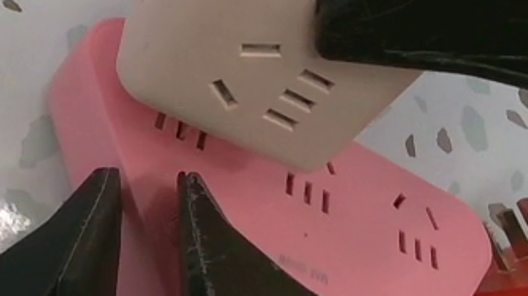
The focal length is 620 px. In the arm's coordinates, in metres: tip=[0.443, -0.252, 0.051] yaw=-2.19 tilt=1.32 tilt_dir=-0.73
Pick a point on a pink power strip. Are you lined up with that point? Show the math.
Pink power strip: pixel (371, 237)
Spot straight below the gripper: (147, 182)
Error right in the image ~ 0.071 m
Error up in the image ~ -0.006 m
Image right, in the arm's axes = (cos(yaw), sin(yaw)) = (cos(-2.19), sin(-2.19)) = (-0.580, -0.814)
Image up, in the arm's axes = (-sin(yaw), cos(yaw)) = (0.814, -0.580)
Move = error right * image right + error up * image up = 0.071 * (-0.580, -0.814) + (-0.006) * (0.814, -0.580) = (-0.046, -0.054) m
Target = tip + move = (0.443, -0.252) + (-0.046, -0.054) = (0.397, -0.306) m
Distance to move = sqrt((-0.046)**2 + (-0.054)**2) = 0.071 m
Lined up (within 0.02 m)? 0.071 >= 0.02, so no
